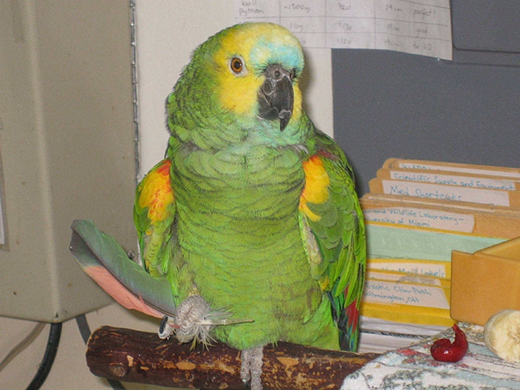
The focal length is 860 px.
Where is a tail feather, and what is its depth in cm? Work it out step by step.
Location: (119, 272)
Endpoints: (71, 227), (172, 315)
Apparent size = √((172 − 71)² + (315 − 227)²) = 134 px
Actual size ≈ 10.5 cm
Distance from the camera = focal length × actual size ÷ apparent size = 860 × 10.5 ÷ 134 = 67.4 cm
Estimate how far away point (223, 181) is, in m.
0.69
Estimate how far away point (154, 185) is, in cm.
75.6
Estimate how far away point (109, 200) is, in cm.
94.4
